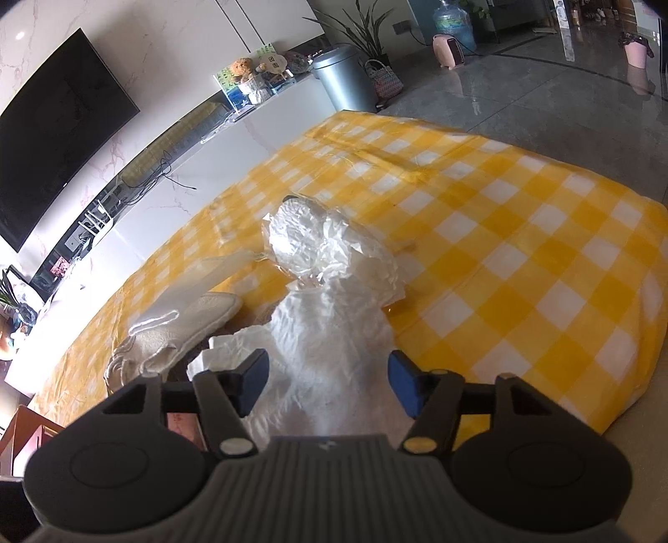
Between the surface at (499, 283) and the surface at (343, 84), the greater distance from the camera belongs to the surface at (343, 84).
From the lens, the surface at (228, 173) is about 1.53 meters away.
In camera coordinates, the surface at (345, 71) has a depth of 1.28 meters.
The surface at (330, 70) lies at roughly 1.29 meters from the camera.
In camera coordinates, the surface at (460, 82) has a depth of 1.35 meters.
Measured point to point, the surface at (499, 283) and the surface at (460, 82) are 1.70 meters apart.
